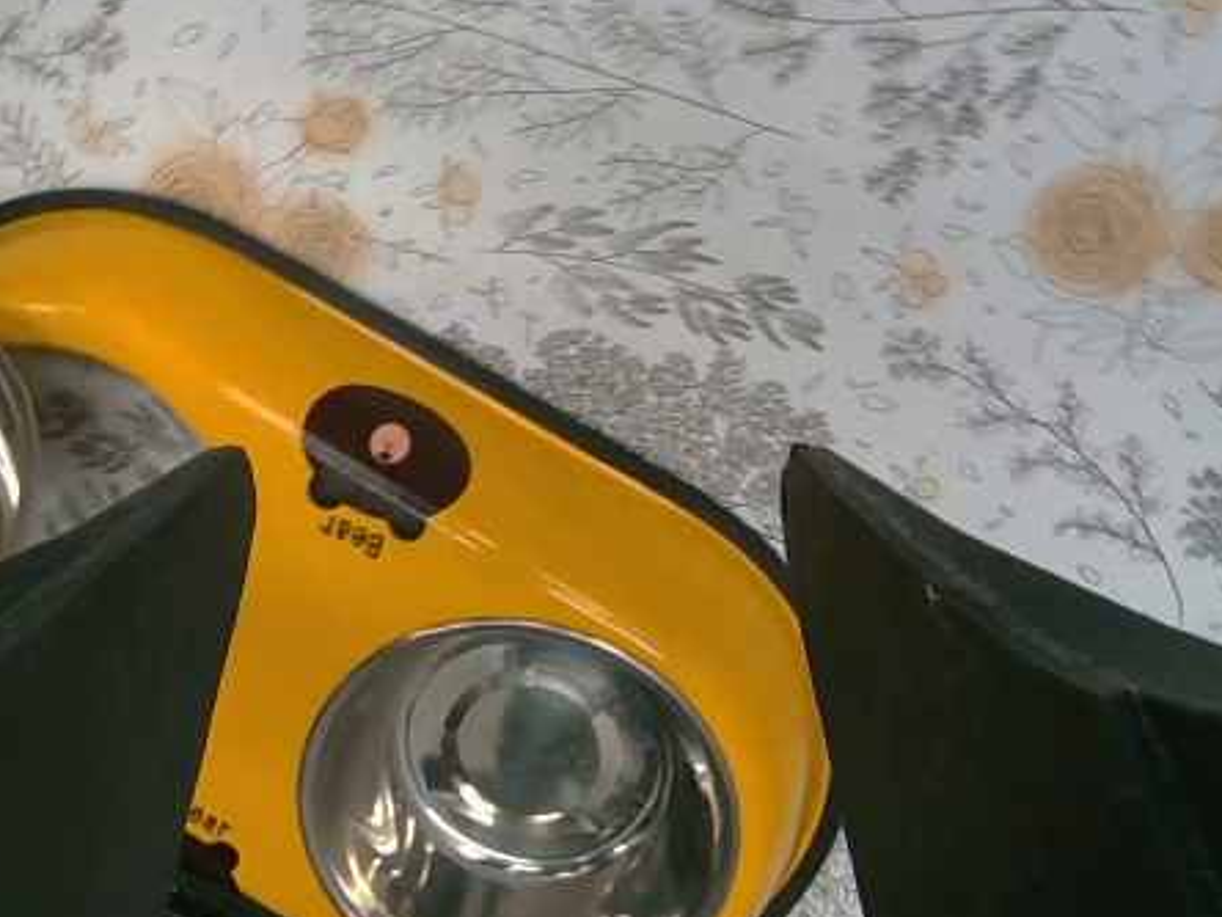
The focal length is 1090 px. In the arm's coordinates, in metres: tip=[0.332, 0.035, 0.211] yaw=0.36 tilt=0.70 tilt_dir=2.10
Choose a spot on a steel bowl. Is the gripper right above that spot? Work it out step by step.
Steel bowl: pixel (521, 816)
Spot straight below the gripper: (610, 277)
Offset right in the picture ~ -0.027 m
Offset up in the picture ~ -0.194 m
Picture right, in the arm's axes = (cos(yaw), sin(yaw)) = (cos(0.36), sin(0.36)) = (0.936, 0.352)
Picture up, in the arm's axes = (-sin(yaw), cos(yaw)) = (-0.352, 0.936)
Move = offset right * picture right + offset up * picture up = -0.027 * (0.936, 0.352) + (-0.194) * (-0.352, 0.936) = (0.043, -0.191) m
Goal = tip + move = (0.332, 0.035) + (0.043, -0.191) = (0.375, -0.156) m
Distance to move = sqrt(0.043**2 + (-0.191)**2) = 0.196 m
Lined up (within 0.02 m)? 0.196 >= 0.02, so no
